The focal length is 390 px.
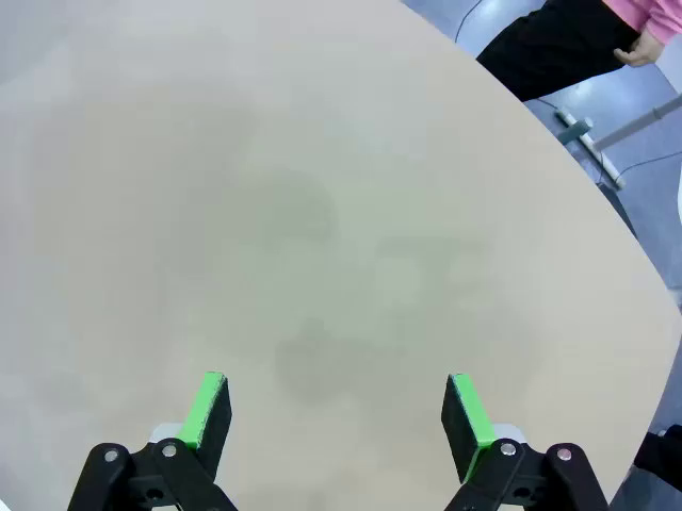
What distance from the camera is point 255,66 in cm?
27.7

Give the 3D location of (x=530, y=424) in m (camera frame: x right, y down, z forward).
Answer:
(0.159, 0.137, 0.283)

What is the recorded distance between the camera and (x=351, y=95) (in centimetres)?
29.0

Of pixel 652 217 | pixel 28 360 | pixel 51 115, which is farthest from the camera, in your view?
pixel 652 217

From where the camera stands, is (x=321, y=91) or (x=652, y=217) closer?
(x=321, y=91)

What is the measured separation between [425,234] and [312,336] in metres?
0.11

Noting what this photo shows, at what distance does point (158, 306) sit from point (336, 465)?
16.5cm

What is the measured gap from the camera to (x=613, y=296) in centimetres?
32.3

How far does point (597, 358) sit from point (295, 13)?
427 millimetres

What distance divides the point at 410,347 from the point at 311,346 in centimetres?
7.1

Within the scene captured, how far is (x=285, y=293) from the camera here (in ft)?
0.85

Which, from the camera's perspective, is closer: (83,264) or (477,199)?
(83,264)

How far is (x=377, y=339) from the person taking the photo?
0.27m

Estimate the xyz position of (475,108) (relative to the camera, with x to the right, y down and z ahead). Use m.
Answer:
(0.119, -0.140, 0.315)

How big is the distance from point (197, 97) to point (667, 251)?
2.22 meters

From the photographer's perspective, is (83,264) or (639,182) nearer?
(83,264)

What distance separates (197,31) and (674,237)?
2.33m

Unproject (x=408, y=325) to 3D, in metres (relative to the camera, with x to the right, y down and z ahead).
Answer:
(0.047, 0.045, 0.272)

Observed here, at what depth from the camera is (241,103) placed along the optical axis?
27.0 cm

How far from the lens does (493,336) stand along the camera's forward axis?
286 mm

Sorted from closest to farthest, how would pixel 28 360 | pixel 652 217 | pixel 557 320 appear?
pixel 28 360 → pixel 557 320 → pixel 652 217

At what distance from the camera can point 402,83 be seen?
302 mm

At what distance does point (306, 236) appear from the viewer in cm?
26.6
